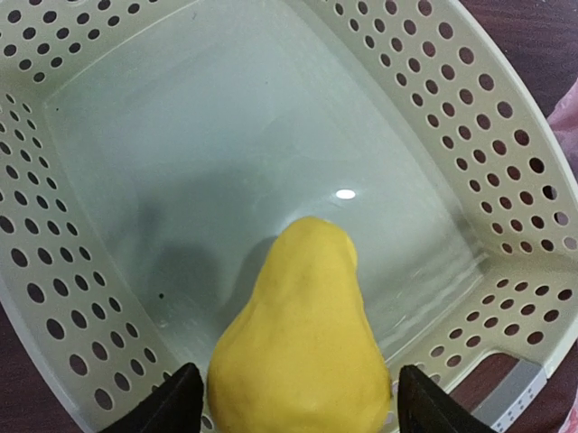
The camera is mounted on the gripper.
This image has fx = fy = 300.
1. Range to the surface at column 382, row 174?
About 16.9 cm.
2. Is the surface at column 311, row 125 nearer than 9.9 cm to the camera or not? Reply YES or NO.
NO
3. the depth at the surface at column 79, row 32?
It's roughly 12.9 cm from the lens.
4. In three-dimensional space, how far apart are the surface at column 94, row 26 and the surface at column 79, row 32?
Roughly 1.1 cm.
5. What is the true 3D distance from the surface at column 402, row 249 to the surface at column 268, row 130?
The distance is about 10.1 cm.
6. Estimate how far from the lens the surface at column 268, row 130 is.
Approximately 16.3 cm.
